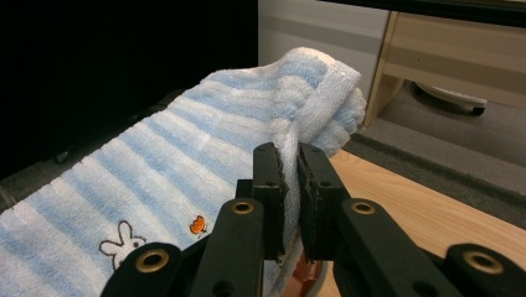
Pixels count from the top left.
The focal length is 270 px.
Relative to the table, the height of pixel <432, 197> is 0.00 m.
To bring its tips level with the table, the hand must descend 0.20 m.
